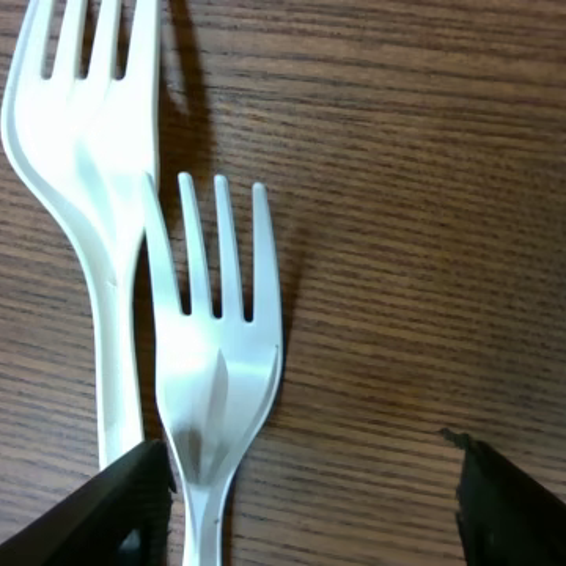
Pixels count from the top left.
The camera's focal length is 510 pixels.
Aligning with the white plastic fork @ (217, 351). Lateral correction? Vertical correction (cm)? The move is 2.0 centimeters to the left and 1.3 centimeters up.
How much approach distance remains between the fingertips and the white plastic fork @ (217, 351) (cm)? About 1.8 centimeters.
